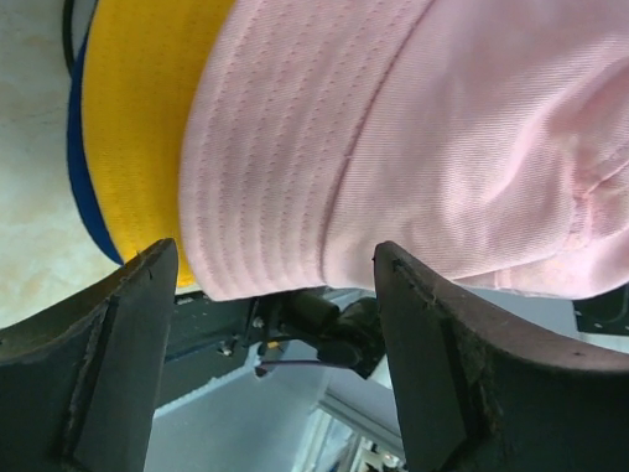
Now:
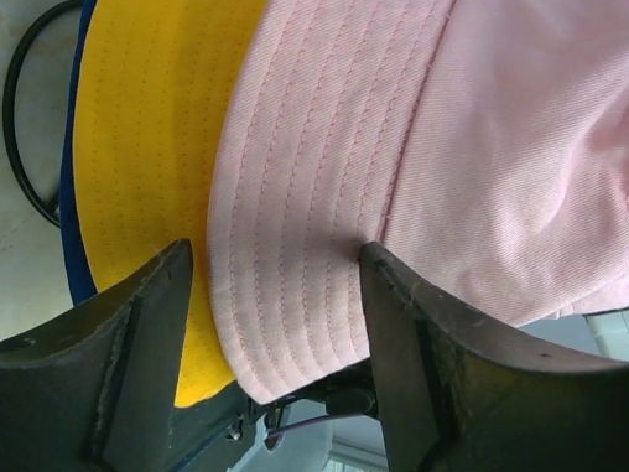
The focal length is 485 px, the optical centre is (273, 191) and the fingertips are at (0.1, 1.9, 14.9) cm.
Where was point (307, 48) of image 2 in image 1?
out of view
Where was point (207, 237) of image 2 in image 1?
[184, 138]
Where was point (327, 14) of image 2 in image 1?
out of view
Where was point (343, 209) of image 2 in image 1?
[309, 142]
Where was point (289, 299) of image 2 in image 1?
[248, 214]
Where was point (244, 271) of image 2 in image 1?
[211, 179]
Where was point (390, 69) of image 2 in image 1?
[377, 22]
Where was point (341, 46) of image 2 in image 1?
out of view
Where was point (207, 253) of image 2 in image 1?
[181, 154]
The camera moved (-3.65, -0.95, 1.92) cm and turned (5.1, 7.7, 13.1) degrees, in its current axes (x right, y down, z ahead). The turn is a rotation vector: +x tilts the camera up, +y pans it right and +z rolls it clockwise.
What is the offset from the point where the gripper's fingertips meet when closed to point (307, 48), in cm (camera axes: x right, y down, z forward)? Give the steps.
In image 1: out of view, so can't triangulate
Depth ≈ 14.1 cm
Right of the camera = (x - centre x) · depth / focal length = (307 - 273) · 14.1 / 485 = 1.0 cm
Down from the camera = (y - centre y) · depth / focal length = (48 - 191) · 14.1 / 485 = -4.2 cm
Offset = (right, down, depth) - fingertips = (1.0, -4.2, 14.1) - (0.1, 1.9, 14.9) = (0.9, -6.1, -0.8) cm
If I closed now, would that point be between the fingertips? no
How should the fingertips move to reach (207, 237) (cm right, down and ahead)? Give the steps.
In image 1: (184, 138)
Lens distortion: small
Without the rotation = (184, 138) rotated by (-5.1, -7.7, -13.1) degrees = (110, 210)
Parallax in x = 110 - 207 = -97 px
Pixels from centre = 110 - 273 = -163 px
Depth = (focal length · move right - pixels from centre · move ahead) / parallax = (485 · (-3.65) - (-163) · 1.92) / (-97) = (-1770.25 - (-312.96)) / (-97) = -1457.29 / (-97) = 15.0 cm
Right of the camera = (x - centre x) · depth / focal length = (207 - 273) · 15.0 / 485 = -2.0 cm
Down from the camera = (y - centre y) · depth / focal length = (237 - 191) · 15.0 / 485 = 1.4 cm
Offset = (right, down, depth) - fingertips = (-2.0, 1.4, 15.0) - (0.1, 1.9, 14.9) = (-2.1, -0.5, 0.1) cm
If I closed now, would that point be between the fingertips? maybe
